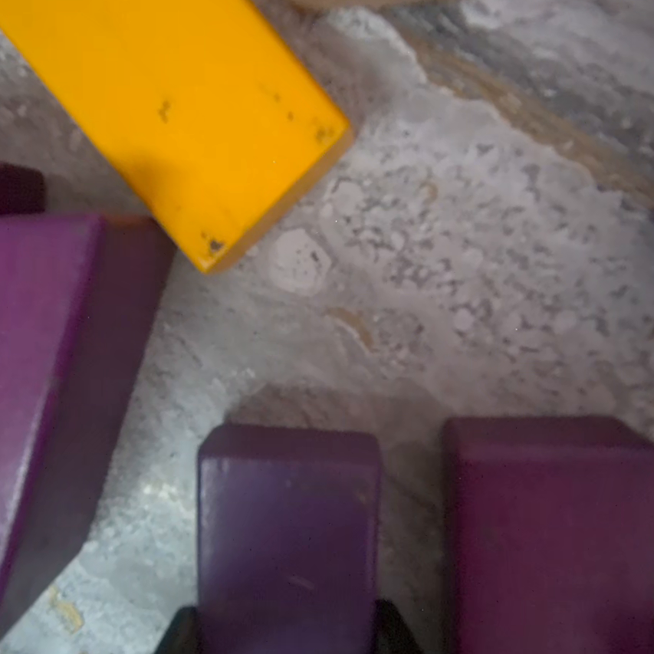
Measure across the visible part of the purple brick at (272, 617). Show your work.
Physical size ≈ 2.8 cm
Endpoints: (199, 614), (372, 622)
Size in pixels = √((372 − 199)² + (622 − 614)²) = 173 px
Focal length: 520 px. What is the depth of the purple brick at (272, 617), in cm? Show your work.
Depth = focal length × physical size / size in pixels = 520 × 2.8 / 173 = 8.4 cm
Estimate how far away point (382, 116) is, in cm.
8.4
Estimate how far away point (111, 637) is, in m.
0.11
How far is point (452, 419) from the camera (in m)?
0.09
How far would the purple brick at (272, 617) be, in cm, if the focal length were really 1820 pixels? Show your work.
Depth = focal length × physical size / size in pixels = 1820 × 2.8 / 173 = 29.5 cm
